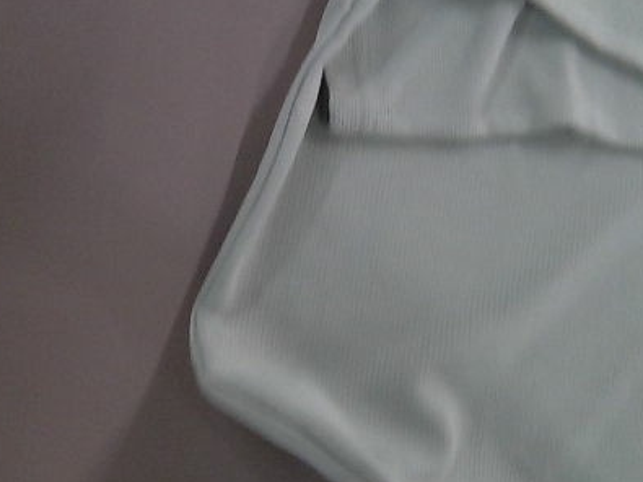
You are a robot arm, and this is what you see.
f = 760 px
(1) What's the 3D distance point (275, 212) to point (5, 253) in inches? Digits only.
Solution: 4.6
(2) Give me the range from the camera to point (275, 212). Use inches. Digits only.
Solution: 13.5
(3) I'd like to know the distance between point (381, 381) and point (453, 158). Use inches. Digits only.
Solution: 4.4
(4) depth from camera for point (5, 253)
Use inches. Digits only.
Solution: 12.5
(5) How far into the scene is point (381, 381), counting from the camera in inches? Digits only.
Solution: 13.4
